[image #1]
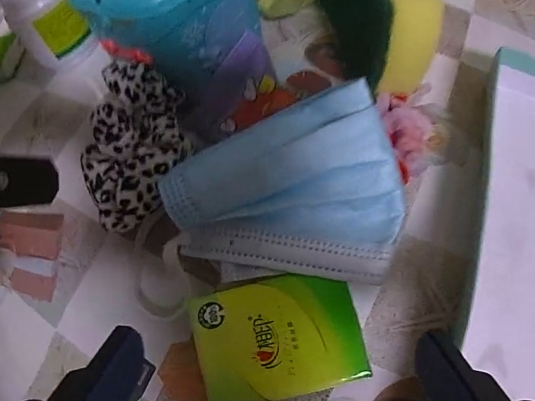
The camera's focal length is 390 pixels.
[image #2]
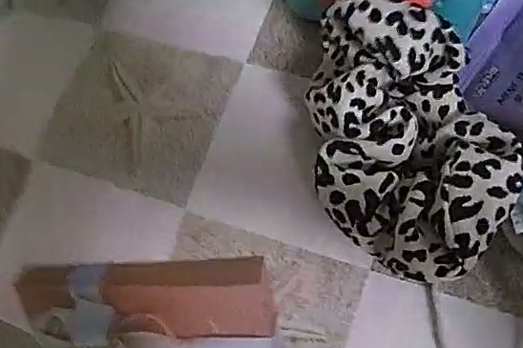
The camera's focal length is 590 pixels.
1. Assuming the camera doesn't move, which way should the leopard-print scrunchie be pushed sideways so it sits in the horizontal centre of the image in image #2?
left
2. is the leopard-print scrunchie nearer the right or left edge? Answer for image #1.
left
